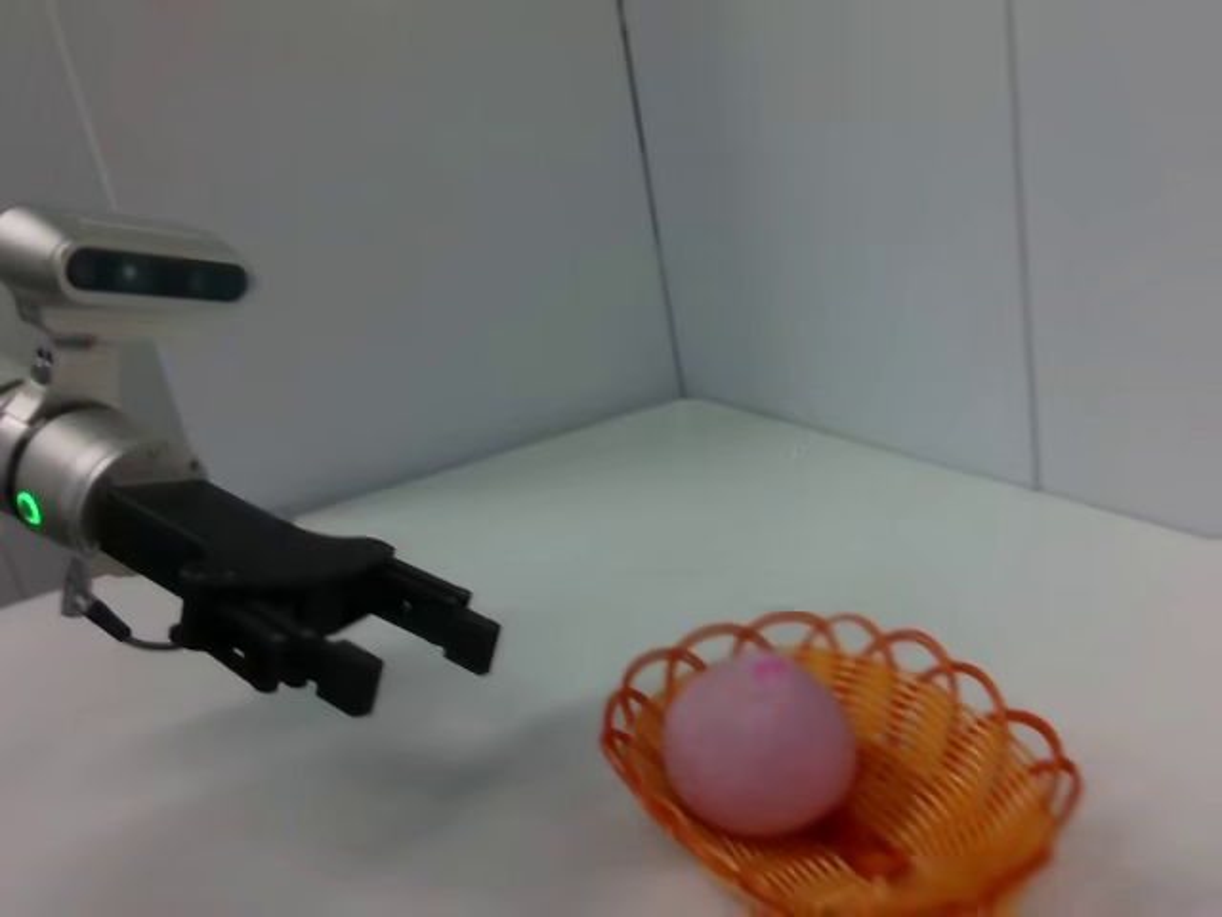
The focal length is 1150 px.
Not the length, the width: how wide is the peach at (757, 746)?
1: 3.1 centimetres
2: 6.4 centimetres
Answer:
2
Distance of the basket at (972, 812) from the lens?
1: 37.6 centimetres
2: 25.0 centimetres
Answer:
1
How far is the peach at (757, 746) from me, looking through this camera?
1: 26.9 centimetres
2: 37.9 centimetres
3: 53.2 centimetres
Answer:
2
